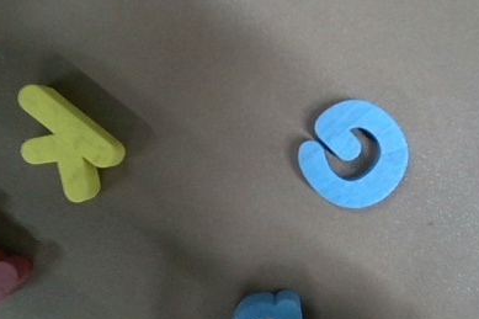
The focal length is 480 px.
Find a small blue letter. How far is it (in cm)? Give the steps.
Position in the image: (355, 113)
Edges: (327, 199), (383, 111)
Size in pixels = sqrt((383 - 327)^2 + (199 - 111)^2) = 104 px
True size: about 3.1 cm
Depth = focal length * true size / size in pixels = 480 * 3.1 / 104 = 14.3 cm
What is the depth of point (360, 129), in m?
0.15
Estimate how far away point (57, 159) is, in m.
0.14
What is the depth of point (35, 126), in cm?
15.0
